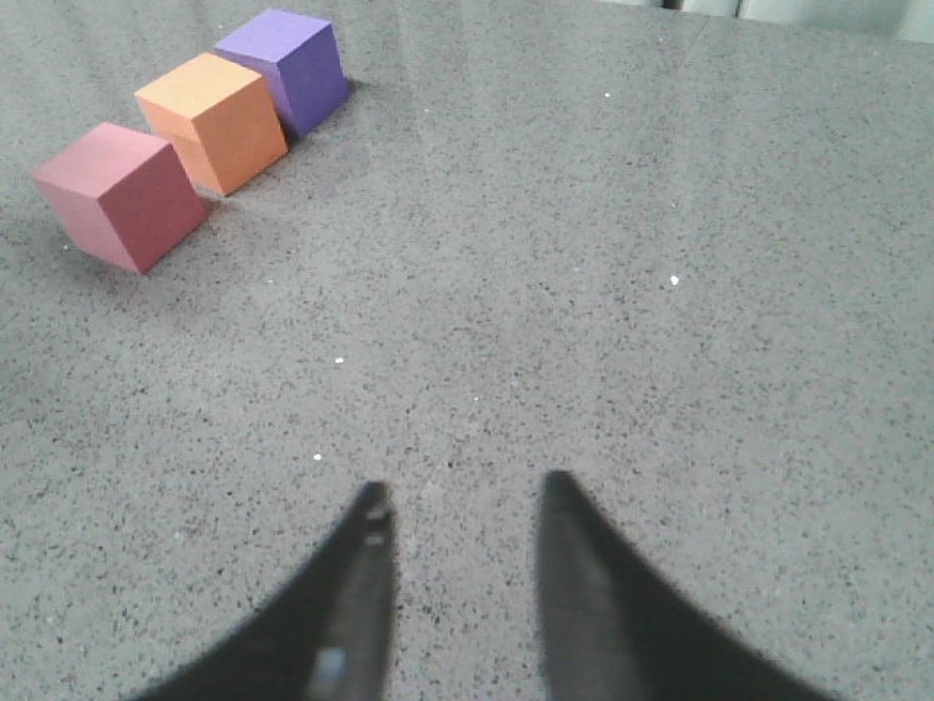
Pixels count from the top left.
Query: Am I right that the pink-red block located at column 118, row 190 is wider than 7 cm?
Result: Yes
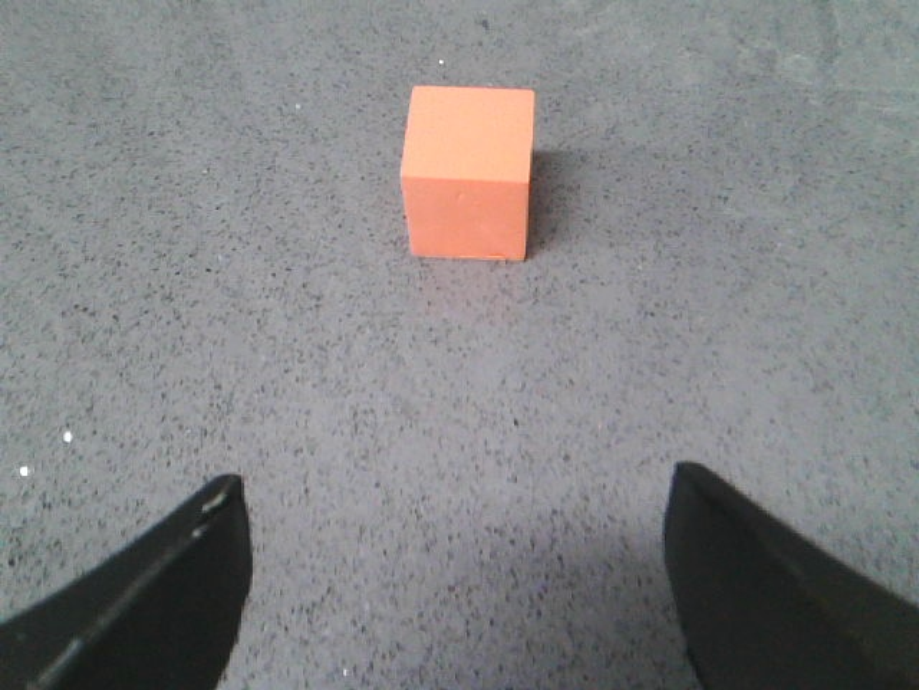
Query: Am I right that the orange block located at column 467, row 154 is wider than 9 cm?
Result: No
